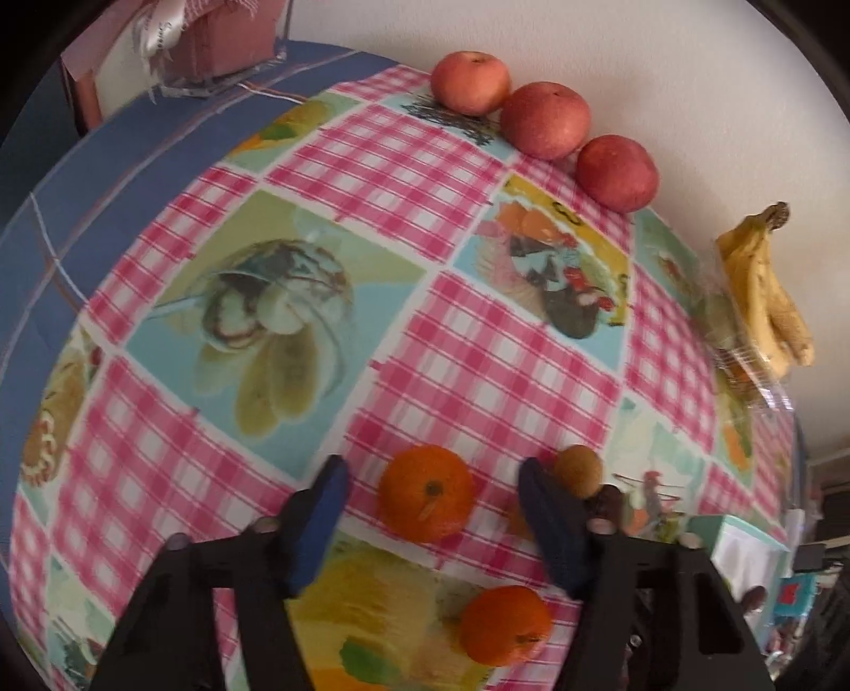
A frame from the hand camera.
Measured across, the small orange at (426, 490) comes to 34 mm.
